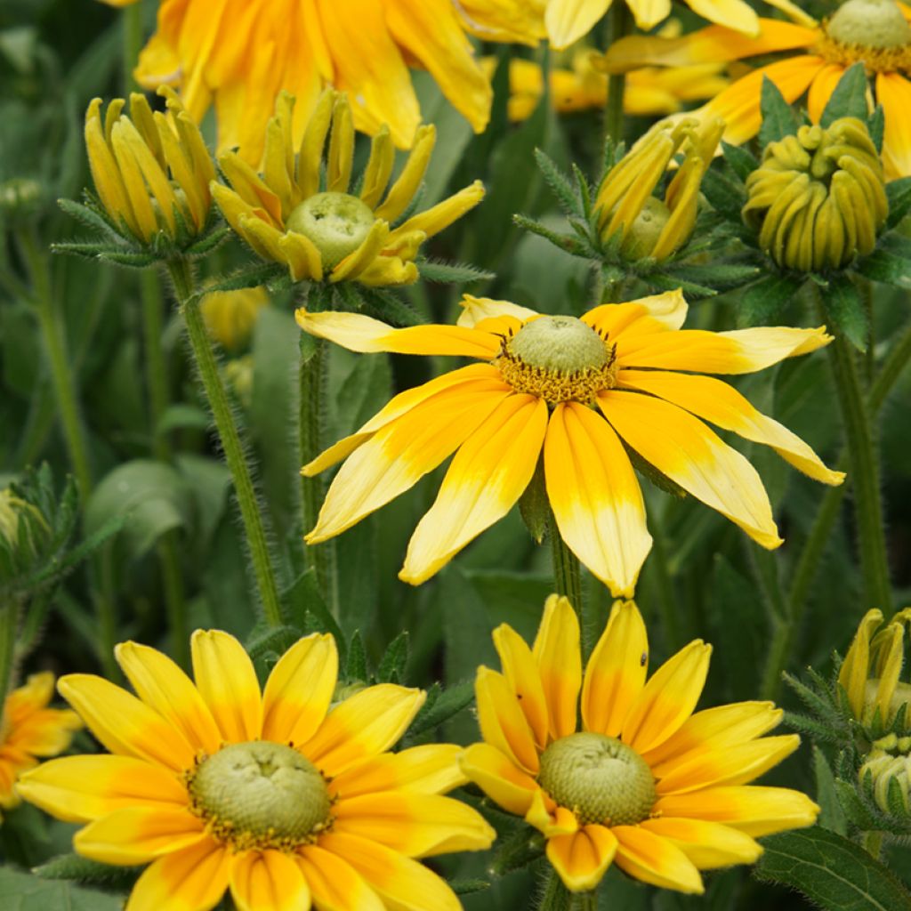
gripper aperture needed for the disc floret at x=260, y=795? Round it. Roughly 2 centimetres
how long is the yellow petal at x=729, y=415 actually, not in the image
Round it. Roughly 4 centimetres
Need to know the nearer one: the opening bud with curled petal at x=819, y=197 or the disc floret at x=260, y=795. The disc floret
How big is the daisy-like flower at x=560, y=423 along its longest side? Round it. Roughly 9 centimetres
